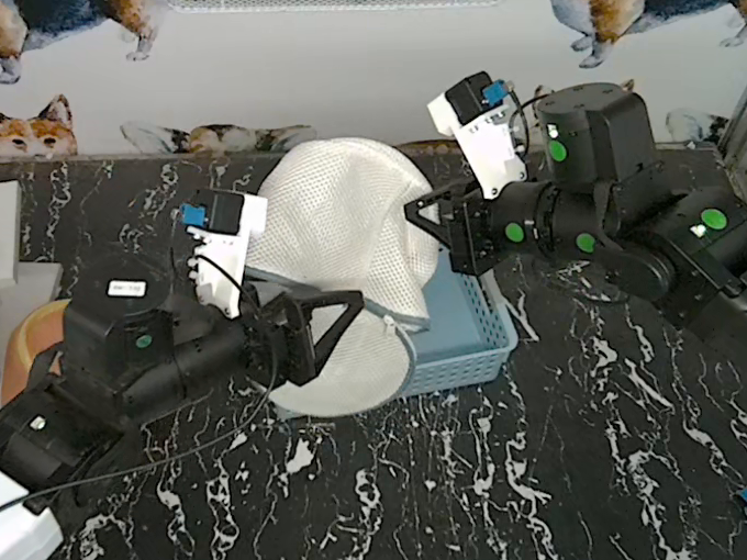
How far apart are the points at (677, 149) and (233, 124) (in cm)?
68.2
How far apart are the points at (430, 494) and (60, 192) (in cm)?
67.6
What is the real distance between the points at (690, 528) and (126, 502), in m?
0.609
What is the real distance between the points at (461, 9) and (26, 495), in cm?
68.7
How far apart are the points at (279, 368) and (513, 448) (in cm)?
45.1
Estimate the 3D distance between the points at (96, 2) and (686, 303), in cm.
83.9
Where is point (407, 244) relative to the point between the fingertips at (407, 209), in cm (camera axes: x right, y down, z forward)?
0.1, 3.1, 0.8
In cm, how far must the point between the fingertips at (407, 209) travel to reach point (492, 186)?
11.1
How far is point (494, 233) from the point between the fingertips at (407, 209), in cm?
11.1
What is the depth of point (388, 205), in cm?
71.0
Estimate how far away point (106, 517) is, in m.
0.891
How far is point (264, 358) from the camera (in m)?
0.592
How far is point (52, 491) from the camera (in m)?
0.489
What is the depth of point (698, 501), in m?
0.896
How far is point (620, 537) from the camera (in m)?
0.872
